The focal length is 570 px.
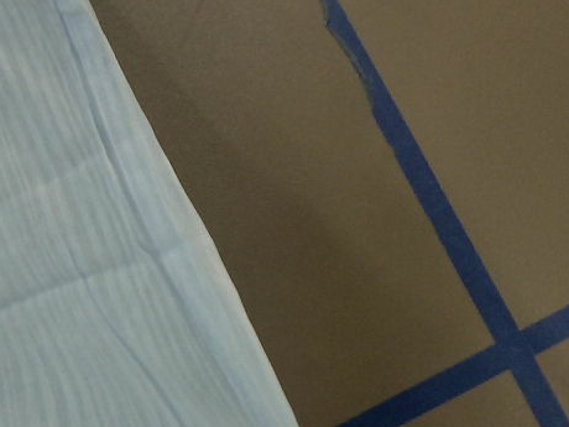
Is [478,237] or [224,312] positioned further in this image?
[478,237]

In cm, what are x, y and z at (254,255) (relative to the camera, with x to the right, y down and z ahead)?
(-1.2, 1.6, 21.7)

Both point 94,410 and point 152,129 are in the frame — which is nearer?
point 94,410

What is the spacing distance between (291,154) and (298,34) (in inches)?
1.96

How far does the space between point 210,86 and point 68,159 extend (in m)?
0.062

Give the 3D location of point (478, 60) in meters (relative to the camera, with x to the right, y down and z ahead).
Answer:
(0.076, -0.061, 0.227)

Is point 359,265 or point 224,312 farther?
point 359,265

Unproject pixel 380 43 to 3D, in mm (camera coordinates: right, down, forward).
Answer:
(38, -68, 229)

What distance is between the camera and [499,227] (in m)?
0.217

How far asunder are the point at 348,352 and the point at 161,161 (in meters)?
0.098

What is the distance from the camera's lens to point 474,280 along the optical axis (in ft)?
0.703

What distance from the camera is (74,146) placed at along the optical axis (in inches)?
8.08

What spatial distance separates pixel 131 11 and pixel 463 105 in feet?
0.454

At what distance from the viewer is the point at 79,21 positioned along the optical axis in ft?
0.712

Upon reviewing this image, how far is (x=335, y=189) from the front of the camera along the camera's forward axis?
0.220 meters

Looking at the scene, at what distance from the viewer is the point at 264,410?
187 millimetres

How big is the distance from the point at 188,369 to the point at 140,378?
0.055 ft

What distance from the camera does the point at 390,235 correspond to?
8.56 inches

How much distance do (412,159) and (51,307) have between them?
14.3 centimetres

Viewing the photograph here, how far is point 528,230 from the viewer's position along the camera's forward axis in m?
0.217

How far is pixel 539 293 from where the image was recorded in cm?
21.3
